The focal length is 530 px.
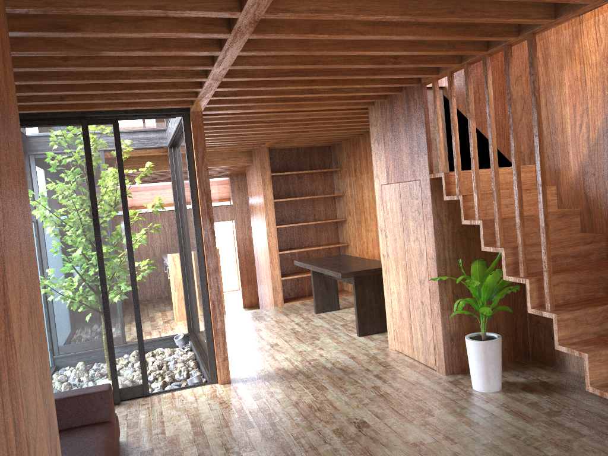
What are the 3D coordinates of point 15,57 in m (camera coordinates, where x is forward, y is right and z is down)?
(2.70, -1.52, -0.89)

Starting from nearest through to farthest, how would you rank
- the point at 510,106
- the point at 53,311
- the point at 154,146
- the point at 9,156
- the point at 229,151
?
the point at 9,156 < the point at 510,106 < the point at 53,311 < the point at 154,146 < the point at 229,151

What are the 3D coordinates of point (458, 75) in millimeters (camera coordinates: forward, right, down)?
(4950, 1373, -1460)

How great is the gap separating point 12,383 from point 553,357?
4202mm

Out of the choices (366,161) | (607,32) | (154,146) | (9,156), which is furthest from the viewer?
(366,161)

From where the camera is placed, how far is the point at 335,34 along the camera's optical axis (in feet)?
8.72

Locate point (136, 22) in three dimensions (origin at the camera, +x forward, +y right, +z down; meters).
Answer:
(2.36, -0.79, -0.93)

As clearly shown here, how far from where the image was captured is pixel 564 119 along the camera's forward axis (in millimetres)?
3814

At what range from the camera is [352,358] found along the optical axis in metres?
4.84

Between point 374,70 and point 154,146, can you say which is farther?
point 154,146

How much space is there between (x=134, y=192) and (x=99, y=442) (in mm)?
7160

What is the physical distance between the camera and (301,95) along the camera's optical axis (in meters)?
4.09

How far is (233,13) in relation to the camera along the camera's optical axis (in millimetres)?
2226

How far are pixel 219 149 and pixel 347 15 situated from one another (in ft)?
16.7

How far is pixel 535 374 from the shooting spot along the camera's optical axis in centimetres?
401

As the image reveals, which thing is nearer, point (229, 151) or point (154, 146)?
point (154, 146)

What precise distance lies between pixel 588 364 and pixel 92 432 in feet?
8.90

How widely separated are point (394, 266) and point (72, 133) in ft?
9.55

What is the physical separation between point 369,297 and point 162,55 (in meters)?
3.55

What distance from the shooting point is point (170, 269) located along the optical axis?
715cm

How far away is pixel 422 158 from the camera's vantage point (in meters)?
4.14

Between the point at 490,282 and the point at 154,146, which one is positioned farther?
the point at 154,146

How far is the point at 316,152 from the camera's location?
321 inches
